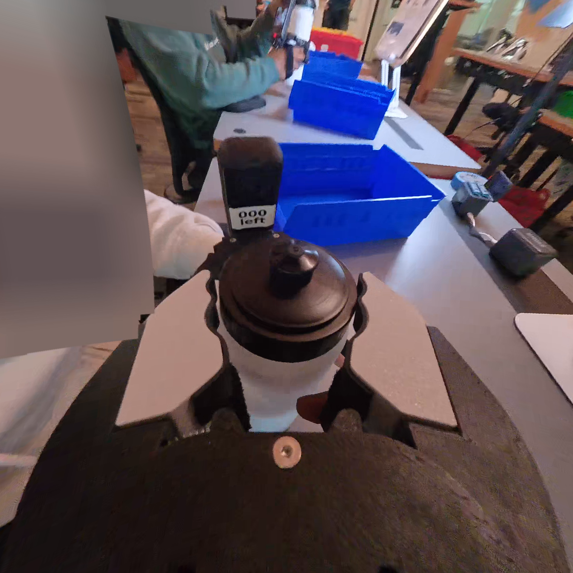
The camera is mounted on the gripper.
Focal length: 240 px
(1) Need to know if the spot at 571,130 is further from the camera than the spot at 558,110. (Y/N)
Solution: N
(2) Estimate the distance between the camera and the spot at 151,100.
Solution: 2846 millimetres
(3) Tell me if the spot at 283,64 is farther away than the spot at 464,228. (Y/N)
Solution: Y
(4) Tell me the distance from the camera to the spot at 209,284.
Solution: 115 millimetres
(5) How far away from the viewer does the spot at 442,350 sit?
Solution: 80 millimetres
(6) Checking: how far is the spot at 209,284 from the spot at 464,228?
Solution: 631 millimetres
